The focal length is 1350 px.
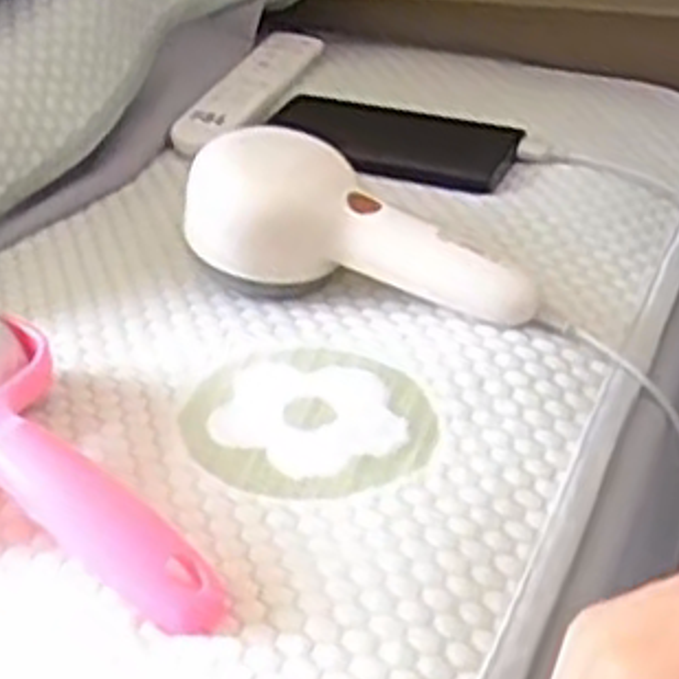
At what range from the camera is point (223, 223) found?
0.612m

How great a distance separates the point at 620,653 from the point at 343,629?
0.224 metres

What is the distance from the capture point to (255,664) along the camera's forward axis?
1.452 ft

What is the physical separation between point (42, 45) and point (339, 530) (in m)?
0.364

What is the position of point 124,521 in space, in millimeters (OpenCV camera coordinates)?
(-75, 64, 478)

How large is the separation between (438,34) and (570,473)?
1.559 feet

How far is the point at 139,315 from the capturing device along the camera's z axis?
63.2cm

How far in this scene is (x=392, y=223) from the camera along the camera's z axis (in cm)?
61.2

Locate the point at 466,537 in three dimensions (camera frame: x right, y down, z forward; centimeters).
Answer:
(4.7, 7.2, 49.8)

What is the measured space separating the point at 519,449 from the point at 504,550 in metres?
0.057

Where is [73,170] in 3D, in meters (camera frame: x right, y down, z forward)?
(-0.150, -0.095, 0.755)

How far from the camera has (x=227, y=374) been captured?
579 millimetres

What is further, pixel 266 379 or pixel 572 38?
pixel 572 38

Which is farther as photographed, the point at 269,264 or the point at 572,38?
the point at 572,38

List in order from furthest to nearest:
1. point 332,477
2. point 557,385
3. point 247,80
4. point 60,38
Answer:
point 247,80, point 60,38, point 557,385, point 332,477

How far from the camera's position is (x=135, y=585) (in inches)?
18.36

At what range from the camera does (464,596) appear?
0.474 m

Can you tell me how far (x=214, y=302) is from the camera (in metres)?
0.633

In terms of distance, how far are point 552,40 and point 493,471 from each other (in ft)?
1.491

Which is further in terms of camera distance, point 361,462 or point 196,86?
point 196,86

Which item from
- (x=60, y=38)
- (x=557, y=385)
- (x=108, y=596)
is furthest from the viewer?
(x=60, y=38)

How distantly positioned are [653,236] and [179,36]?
327 millimetres

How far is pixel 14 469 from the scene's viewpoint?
487 mm
